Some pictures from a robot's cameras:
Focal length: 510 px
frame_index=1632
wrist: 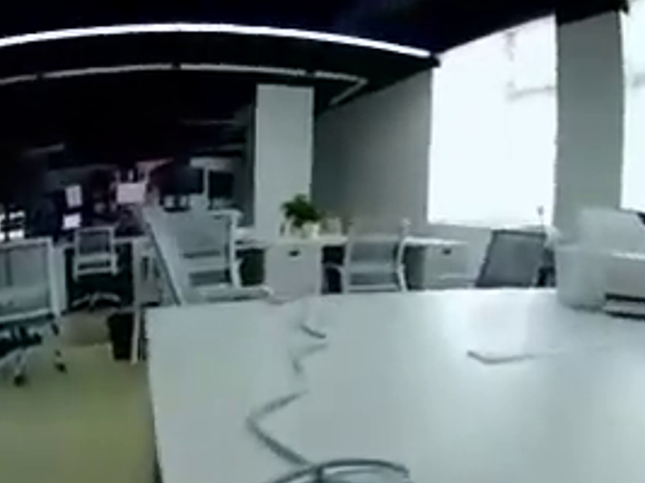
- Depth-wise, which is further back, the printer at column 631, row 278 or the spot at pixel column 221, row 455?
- The printer at column 631, row 278
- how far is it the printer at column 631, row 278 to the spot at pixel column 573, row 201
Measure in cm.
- 244 centimeters
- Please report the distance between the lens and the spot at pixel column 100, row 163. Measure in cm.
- 539 centimeters
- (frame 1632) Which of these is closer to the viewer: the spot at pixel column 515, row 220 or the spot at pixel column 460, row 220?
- The spot at pixel column 515, row 220
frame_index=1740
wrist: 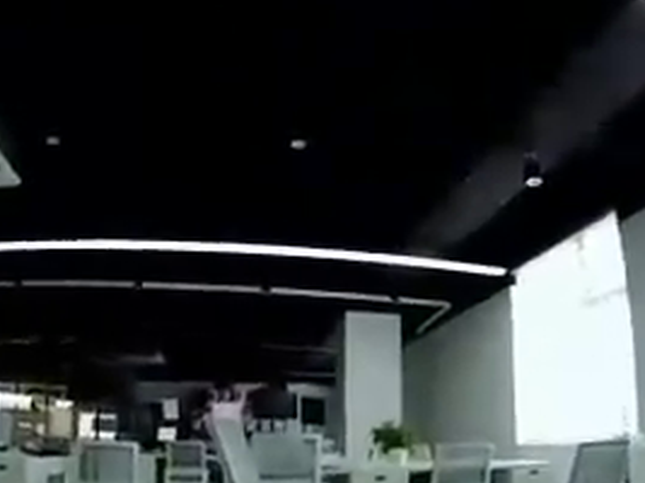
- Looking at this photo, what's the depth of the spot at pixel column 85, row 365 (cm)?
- 381 centimeters
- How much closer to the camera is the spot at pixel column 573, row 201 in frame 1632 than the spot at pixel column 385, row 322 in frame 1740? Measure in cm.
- 282 centimeters
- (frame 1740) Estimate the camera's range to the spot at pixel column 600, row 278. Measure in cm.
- 377 centimeters
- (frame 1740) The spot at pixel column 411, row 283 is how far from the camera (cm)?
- 573 centimeters
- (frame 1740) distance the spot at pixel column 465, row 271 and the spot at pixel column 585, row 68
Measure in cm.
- 324 centimeters
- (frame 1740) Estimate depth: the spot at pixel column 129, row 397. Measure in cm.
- 388 centimeters
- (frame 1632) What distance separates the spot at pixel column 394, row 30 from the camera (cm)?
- 453 centimeters
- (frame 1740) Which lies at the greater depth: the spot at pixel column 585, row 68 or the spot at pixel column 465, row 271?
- The spot at pixel column 465, row 271
